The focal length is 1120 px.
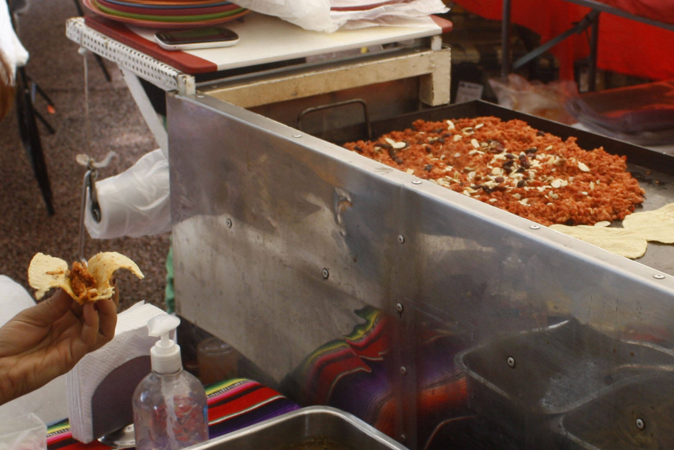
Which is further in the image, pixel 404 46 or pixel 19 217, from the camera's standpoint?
pixel 19 217

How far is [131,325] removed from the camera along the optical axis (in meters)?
2.12

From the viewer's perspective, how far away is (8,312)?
2.77 meters

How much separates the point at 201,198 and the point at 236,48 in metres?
0.31

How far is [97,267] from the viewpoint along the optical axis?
145cm

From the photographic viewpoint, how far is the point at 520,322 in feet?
5.27

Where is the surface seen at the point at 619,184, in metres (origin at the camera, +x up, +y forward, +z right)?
(0.08, 2.08, 0.54)

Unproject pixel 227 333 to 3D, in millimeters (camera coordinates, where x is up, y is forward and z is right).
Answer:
(-227, 2376, -226)

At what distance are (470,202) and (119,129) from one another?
4197 mm

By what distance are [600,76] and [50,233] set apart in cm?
247

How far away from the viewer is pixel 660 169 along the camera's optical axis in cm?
223

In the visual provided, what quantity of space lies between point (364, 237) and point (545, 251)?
1.43 feet

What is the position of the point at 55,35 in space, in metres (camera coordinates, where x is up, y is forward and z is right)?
(1.19, 7.35, -1.76)

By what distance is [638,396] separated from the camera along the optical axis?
1.43 meters

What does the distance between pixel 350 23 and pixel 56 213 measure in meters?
2.66

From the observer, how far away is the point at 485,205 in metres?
1.69

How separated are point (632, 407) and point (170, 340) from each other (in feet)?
2.50

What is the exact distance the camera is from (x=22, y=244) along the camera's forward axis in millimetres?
4543

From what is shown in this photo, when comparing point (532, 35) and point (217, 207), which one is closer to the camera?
point (217, 207)

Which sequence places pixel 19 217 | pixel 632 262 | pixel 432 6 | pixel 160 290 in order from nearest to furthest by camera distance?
pixel 632 262 < pixel 432 6 < pixel 160 290 < pixel 19 217

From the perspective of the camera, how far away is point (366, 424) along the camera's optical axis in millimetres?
1889

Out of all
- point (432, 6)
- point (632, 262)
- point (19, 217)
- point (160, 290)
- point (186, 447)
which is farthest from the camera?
point (19, 217)

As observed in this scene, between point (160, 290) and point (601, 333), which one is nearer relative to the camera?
point (601, 333)
